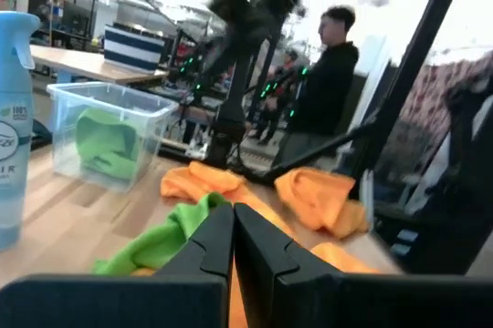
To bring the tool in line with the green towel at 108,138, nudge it left.
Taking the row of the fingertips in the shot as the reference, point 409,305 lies below it.
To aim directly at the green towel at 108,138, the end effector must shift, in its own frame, down.
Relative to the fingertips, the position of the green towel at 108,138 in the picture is higher.
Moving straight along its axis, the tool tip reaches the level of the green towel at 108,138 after 38 centimeters.
